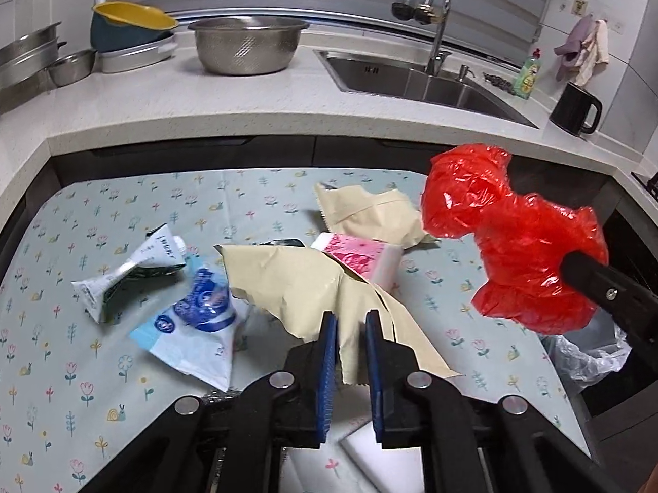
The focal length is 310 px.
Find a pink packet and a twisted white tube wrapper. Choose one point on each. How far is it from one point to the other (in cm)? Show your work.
Pink packet: pixel (359, 257), depth ≈ 28.7 cm
Twisted white tube wrapper: pixel (131, 270), depth ≈ 21.8 cm
Difference in the image plane ≈ 19.6 cm
Depth difference = 28.7 - 21.8 = 6.9 cm
Distance = √(difference in the image plane² + depth difference²) = √(19.6² + 6.9²) = 20.8 cm
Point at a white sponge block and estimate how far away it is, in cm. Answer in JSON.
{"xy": [385, 462], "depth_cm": 17.5}
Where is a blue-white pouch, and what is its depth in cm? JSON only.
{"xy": [196, 320], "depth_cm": 20.9}
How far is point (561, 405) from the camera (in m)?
0.241
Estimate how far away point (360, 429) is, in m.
0.192
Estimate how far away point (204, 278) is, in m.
0.229
